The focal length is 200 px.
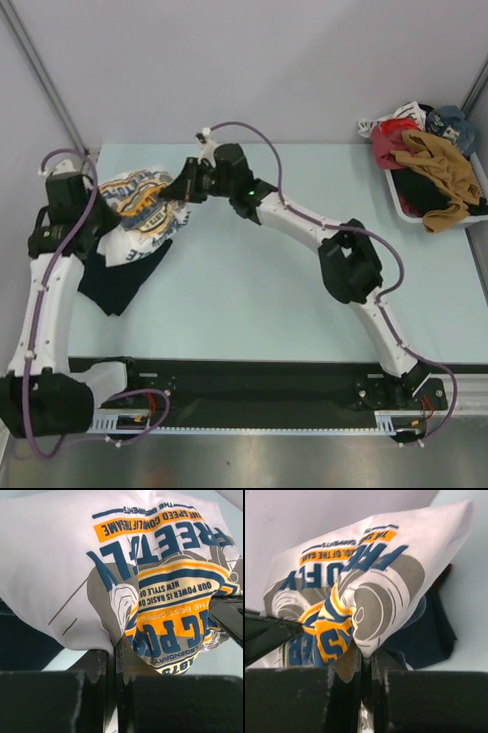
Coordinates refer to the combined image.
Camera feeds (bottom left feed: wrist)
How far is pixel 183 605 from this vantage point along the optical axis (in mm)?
167

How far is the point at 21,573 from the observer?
12.5 cm

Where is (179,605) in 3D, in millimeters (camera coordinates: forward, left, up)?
(167, -48, 5)

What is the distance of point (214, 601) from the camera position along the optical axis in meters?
0.191

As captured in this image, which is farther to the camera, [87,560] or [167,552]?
[167,552]

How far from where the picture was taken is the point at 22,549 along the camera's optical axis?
126 millimetres

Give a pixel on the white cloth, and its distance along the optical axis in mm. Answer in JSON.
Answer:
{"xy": [37, 560], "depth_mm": 126}

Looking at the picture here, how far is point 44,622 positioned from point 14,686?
0.314ft

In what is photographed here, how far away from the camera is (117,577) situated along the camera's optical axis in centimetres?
13.5

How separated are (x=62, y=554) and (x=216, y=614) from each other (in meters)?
0.154

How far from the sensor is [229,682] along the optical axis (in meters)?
0.034

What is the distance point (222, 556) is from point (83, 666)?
160 mm

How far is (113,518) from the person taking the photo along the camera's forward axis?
0.481 feet

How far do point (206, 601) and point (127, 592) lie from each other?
0.252ft

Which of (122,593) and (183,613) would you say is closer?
(122,593)

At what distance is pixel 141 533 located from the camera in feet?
0.534

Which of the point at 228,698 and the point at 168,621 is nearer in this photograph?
the point at 228,698

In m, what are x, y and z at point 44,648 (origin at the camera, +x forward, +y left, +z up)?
(0.338, 0.133, -0.065)
